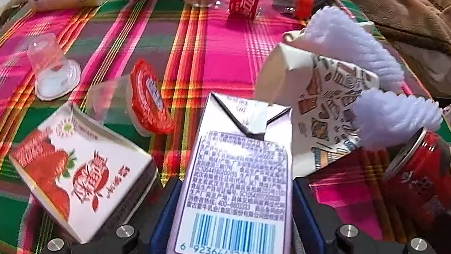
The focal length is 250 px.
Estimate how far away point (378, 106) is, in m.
0.116
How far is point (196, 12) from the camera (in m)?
0.269
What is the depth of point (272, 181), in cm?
8.7
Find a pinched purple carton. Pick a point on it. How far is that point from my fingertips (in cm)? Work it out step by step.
Where the fingertips would meet: pixel (237, 183), depth ≈ 13.1 cm
Pinched purple carton: pixel (231, 227), depth ≈ 7.5 cm
Ahead = object depth - fingertip depth = 7.5 - 13.1 = -5.6 cm
Right of the fingertips ≈ -0.2 cm
Down from the fingertips ≈ 0.0 cm
Distance = √(ahead² + right² + down²) = √((-5.6)² + (-0.2)² + 0.0²) = 5.6 cm
